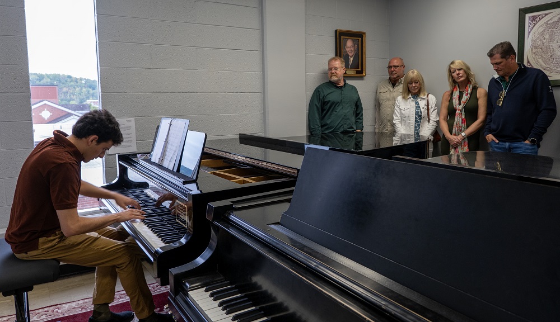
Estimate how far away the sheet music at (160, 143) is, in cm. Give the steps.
Opposite edges: (167, 117), (156, 162)
True size ≈ 27.5 cm
Size in the image = sqrt((167 - 156)^2 + (162 - 117)^2) = 46 px
Focal length ≈ 410 px
Distance = focal length * true size / size in the image = 410 * 27.5 / 46 = 245.1 cm
